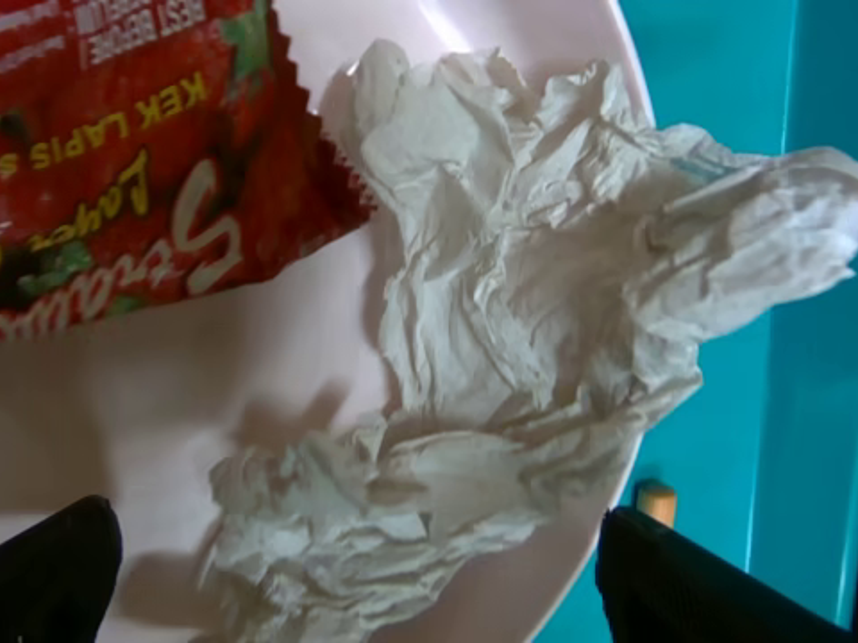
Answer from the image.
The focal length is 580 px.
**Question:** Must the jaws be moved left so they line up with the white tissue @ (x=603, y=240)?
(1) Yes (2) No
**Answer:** 2

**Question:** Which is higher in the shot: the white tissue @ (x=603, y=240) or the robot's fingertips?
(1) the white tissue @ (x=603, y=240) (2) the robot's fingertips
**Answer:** 1

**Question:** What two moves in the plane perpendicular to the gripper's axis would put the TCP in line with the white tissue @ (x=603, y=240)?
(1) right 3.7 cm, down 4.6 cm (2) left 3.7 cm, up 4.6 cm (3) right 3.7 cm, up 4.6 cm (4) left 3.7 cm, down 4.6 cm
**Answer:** 3

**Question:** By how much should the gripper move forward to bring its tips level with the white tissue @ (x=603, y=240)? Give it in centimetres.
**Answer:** 1.1 cm.

